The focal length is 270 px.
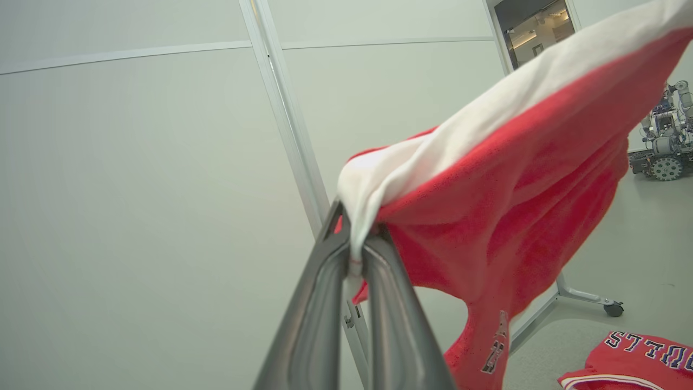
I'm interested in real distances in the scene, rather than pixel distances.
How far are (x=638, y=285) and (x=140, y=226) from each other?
5.649 ft

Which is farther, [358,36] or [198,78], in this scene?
[358,36]

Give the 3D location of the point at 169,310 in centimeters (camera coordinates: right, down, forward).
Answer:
(-35.1, 25.0, 50.8)

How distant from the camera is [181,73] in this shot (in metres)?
0.567

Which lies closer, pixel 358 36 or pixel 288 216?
pixel 288 216

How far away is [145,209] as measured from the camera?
0.510 meters

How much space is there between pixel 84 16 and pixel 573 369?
1176 millimetres

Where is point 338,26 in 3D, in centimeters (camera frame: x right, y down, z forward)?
(-2.3, -46.1, 76.2)

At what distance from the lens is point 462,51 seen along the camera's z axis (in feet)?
3.253

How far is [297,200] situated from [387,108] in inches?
15.85

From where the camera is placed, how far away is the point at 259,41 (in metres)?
0.660

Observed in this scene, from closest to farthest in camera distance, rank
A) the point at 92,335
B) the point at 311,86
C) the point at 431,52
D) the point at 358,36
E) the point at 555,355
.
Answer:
the point at 92,335, the point at 555,355, the point at 311,86, the point at 358,36, the point at 431,52

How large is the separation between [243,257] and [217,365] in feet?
0.744

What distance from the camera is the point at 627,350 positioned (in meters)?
0.429

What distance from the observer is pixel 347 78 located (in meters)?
0.761

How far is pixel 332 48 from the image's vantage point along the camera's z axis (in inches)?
29.49

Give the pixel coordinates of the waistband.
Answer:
(488, 103)

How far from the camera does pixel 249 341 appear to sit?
0.567 meters
